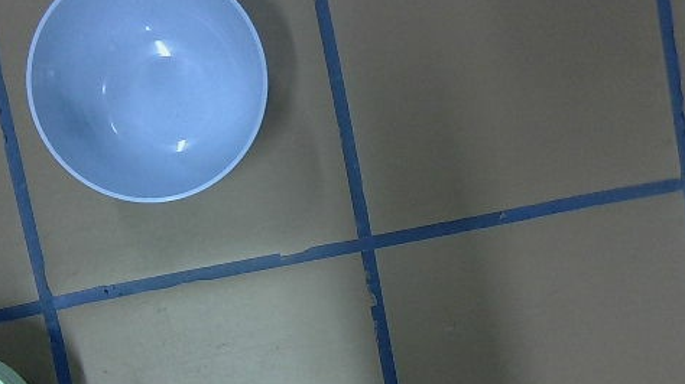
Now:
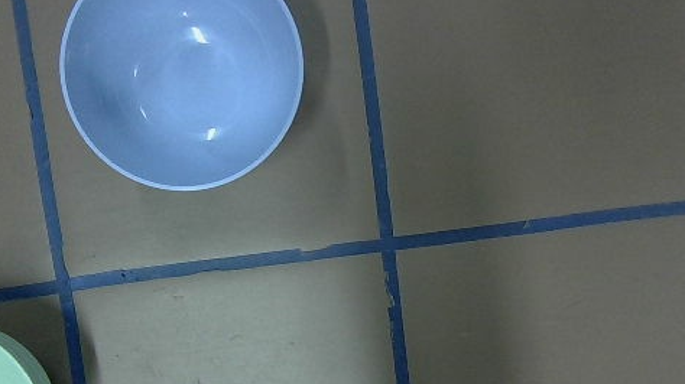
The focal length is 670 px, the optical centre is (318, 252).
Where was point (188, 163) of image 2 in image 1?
[161, 176]
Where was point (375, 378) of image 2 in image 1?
[362, 378]
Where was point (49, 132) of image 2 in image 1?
[24, 153]
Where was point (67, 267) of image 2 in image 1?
[49, 287]
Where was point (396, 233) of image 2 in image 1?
[374, 231]
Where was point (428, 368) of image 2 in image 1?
[414, 365]
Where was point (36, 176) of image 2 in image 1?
[13, 198]
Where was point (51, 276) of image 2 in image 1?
[34, 296]
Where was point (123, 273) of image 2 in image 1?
[105, 289]
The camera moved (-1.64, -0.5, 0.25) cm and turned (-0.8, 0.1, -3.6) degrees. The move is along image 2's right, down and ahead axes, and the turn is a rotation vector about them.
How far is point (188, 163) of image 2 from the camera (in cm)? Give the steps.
In image 1: (161, 176)
Lens distortion: small
With the camera's turn undone = (161, 176) rotated by (0.8, -0.1, 3.6) degrees = (165, 157)
Parallax in x = 165 - 188 = -23 px
Pixels from centre = 165 - 318 = -153 px
Depth = (focal length · move right - pixels from centre · move ahead) / parallax = (670 · (-1.64) - (-153) · 0.25) / (-23) = (-1098.8 - (-38.25)) / (-23) = -1060.55 / (-23) = 46.1 cm
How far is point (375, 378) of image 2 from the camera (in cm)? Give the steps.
In image 1: (362, 378)
Lens distortion: small
With the camera's turn undone = (362, 378) rotated by (0.8, -0.1, 3.6) degrees = (353, 371)
Parallax in x = 353 - 375 = -22 px
Pixels from centre = 353 - 318 = 35 px
Depth = (focal length · move right - pixels from centre · move ahead) / parallax = (670 · (-1.64) - 35 · 0.25) / (-22) = (-1098.8 - 8.75) / (-22) = -1107.55 / (-22) = 50.3 cm
